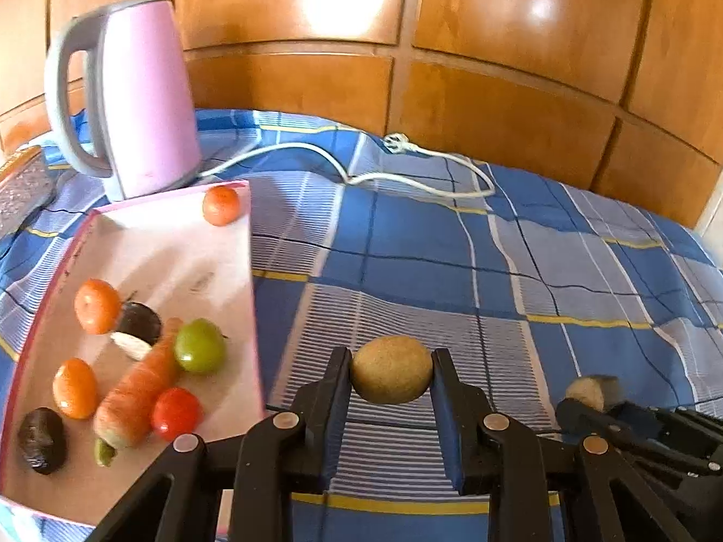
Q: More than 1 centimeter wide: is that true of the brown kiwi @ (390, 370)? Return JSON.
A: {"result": true}
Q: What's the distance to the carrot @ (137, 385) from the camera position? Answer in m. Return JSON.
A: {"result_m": 0.133}
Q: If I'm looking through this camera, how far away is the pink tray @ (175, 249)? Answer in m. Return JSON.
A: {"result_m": 0.254}
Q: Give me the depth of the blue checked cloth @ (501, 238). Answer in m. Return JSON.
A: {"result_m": 0.341}
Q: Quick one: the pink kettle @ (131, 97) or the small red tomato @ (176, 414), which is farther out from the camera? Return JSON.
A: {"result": "pink kettle"}
